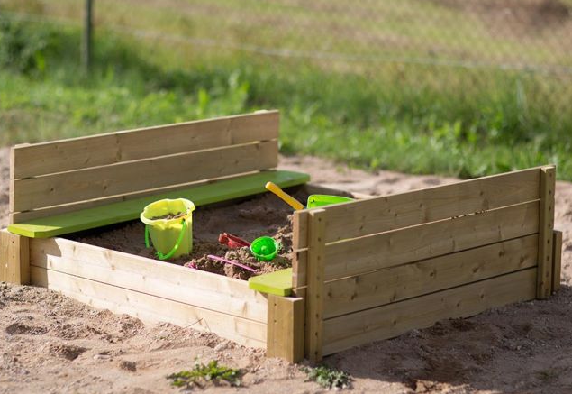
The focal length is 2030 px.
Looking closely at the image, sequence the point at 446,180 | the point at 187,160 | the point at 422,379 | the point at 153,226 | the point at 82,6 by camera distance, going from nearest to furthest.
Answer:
the point at 422,379 → the point at 153,226 → the point at 187,160 → the point at 446,180 → the point at 82,6

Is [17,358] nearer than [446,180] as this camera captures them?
Yes

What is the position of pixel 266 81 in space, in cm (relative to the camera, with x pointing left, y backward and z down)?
(18, -1800, -102)

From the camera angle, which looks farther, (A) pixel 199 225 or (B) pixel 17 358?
(A) pixel 199 225

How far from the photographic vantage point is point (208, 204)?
36.6 feet

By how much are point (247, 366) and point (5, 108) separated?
922 cm

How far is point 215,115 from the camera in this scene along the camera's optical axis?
1618 cm

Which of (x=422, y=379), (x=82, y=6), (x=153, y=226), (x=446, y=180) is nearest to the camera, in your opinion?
(x=422, y=379)

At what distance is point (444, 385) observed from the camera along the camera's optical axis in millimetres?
7478

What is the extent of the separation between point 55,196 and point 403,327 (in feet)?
7.41

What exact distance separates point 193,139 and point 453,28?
1055 cm

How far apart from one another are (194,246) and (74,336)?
153 cm

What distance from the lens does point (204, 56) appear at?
1949cm

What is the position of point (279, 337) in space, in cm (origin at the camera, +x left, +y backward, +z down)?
(2, -770, 53)

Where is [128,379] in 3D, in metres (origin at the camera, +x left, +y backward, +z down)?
(0.58, -7.48, 0.67)

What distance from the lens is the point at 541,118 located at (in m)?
15.3

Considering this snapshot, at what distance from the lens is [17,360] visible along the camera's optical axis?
25.7 feet

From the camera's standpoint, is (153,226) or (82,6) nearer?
(153,226)

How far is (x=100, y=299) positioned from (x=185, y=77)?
9754 mm

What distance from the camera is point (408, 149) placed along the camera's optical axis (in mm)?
14755

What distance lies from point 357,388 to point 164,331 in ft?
4.25

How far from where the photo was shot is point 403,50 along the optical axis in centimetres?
2119

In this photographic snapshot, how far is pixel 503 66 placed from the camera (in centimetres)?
1561
